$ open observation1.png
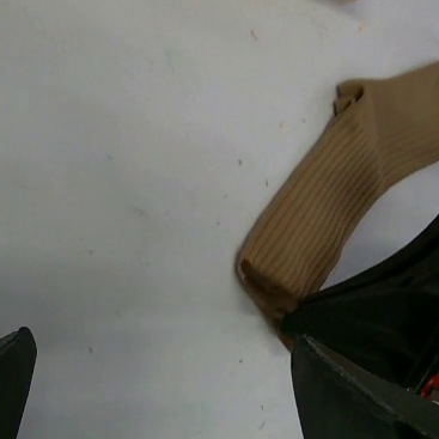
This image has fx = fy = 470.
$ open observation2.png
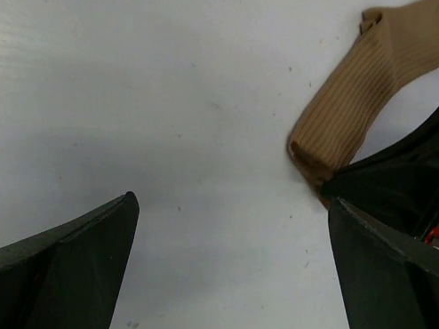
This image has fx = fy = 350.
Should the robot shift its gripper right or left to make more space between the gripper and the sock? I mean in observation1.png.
left
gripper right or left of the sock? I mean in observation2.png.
left
